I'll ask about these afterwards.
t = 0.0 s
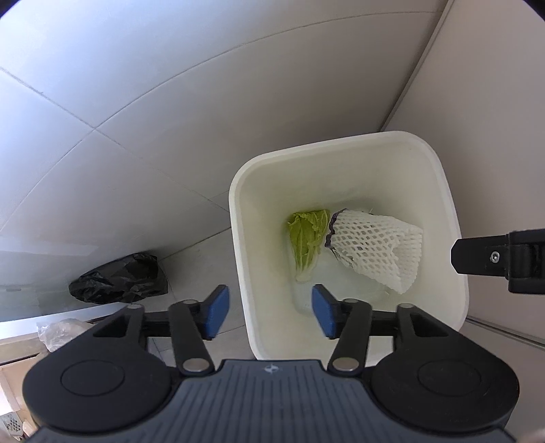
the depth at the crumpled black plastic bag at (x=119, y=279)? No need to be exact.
Roughly 47 cm
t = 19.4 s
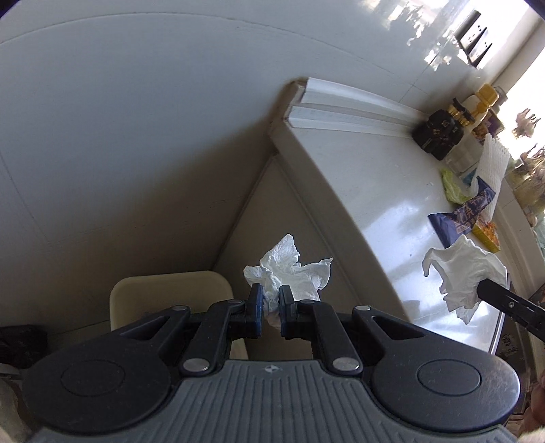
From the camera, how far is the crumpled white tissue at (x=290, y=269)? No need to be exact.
Roughly 15 cm
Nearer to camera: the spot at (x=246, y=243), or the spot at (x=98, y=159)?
The spot at (x=98, y=159)
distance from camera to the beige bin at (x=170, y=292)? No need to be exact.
Roughly 42 cm
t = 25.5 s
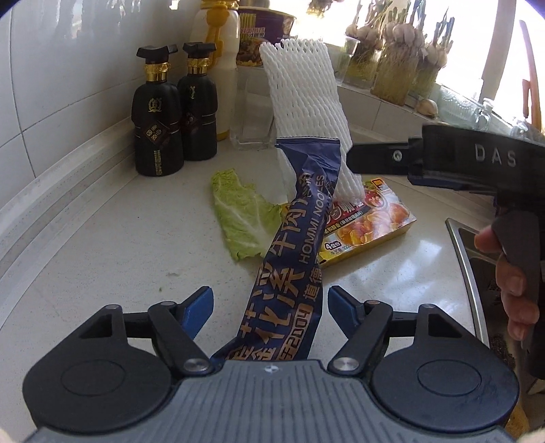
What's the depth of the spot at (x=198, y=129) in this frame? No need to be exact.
Roughly 28 cm
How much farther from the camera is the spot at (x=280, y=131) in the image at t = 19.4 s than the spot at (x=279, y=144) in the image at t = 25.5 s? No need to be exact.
7 cm
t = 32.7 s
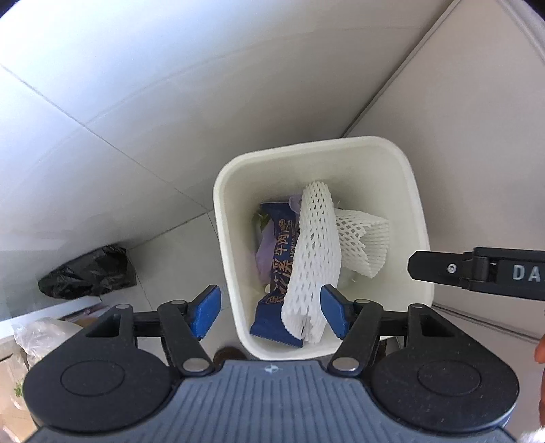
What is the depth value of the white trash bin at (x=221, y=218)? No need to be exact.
Roughly 25 cm
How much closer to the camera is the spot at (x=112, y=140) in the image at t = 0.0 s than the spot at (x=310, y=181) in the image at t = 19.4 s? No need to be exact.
10 cm
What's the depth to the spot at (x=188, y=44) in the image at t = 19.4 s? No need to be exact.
Roughly 15 cm
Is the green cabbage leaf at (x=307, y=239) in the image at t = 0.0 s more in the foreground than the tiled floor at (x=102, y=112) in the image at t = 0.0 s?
No
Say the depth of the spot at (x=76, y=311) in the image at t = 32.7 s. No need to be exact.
Roughly 43 cm
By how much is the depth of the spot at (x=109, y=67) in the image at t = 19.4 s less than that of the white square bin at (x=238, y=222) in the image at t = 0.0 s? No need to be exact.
9 cm
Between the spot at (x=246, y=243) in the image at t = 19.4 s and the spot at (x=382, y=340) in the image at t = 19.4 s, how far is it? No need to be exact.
Roughly 40 cm
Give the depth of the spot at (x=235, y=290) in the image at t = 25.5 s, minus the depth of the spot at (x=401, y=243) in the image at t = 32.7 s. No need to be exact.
-8 cm
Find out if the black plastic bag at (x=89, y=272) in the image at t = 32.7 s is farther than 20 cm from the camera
Yes
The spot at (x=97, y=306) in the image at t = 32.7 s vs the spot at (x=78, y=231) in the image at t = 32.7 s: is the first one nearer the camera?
No
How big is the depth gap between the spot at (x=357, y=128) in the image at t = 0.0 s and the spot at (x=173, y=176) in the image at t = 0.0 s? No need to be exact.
Roughly 8 cm
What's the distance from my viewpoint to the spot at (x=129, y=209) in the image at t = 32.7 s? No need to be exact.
Roughly 34 cm
